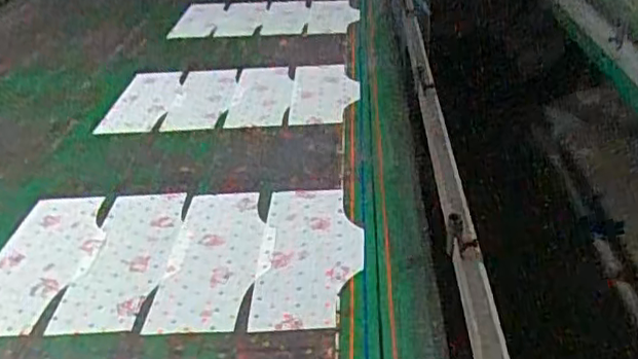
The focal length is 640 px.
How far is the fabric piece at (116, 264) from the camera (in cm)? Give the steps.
Endpoints: (44, 333), (185, 194)
True span ≈ 26.8 cm
Apparent span = √((185 - 44)² + (333 - 194)²) = 198 px
Depth = focal length · true span / apparent span = 640 · 26.8 / 198 = 86.6 cm
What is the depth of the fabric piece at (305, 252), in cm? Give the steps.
Endpoints: (305, 190), (305, 329)
True span ≈ 18.5 cm
Apparent span = 329 - 190 = 139 px
Depth = focal length · true span / apparent span = 640 · 18.5 / 139 = 85.2 cm
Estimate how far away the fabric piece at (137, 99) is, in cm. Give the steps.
Endpoints: (93, 133), (181, 72)
True span ≈ 22.1 cm
Apparent span = √((181 - 93)² + (133 - 72)²) = 107 px
Depth = focal length · true span / apparent span = 640 · 22.1 / 107 = 132.2 cm
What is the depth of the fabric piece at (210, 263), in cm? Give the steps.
Endpoints: (240, 193), (186, 333)
True span ≈ 20.1 cm
Apparent span = √((240 - 186)² + (333 - 193)²) = 150 px
Depth = focal length · true span / apparent span = 640 · 20.1 / 150 = 85.8 cm
